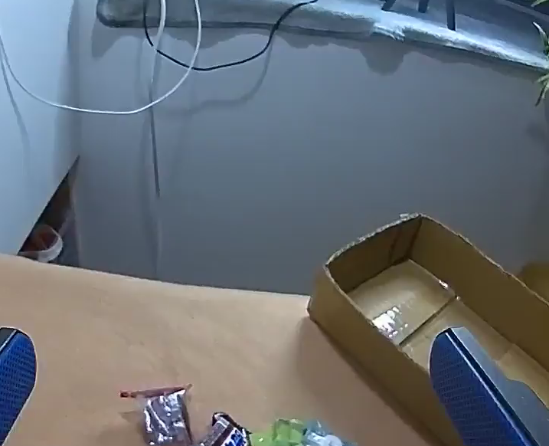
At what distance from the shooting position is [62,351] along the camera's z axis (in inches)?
13.72

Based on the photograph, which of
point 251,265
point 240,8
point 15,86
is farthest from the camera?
point 251,265

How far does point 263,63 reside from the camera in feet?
2.290

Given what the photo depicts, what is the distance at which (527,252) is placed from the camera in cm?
93.9

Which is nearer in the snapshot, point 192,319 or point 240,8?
point 192,319

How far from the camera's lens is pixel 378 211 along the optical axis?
34.22 inches

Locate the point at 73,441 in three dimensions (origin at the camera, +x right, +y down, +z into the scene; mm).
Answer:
(-141, 161, 291)

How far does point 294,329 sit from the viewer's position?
1.369 ft

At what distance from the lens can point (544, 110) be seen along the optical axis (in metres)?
0.731

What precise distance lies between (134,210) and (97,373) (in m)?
0.563

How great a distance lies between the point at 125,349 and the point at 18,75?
0.366 m

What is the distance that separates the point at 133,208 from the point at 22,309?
515 mm

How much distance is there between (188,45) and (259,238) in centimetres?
39.8

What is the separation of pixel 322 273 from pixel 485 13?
864 mm

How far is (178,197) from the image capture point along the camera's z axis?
0.853 m

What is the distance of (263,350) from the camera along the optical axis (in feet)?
1.292

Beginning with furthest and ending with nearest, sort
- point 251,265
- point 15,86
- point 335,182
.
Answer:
point 251,265 → point 335,182 → point 15,86

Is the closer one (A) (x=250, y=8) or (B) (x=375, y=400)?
(B) (x=375, y=400)

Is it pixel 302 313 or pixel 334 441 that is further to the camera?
pixel 302 313

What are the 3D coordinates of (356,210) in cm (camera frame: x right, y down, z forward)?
(15.3, -2.3, 86.9)

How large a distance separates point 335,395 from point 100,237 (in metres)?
0.692

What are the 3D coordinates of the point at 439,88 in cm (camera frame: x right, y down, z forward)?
(27.3, -21.5, 71.6)

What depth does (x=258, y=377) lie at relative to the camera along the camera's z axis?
371 mm
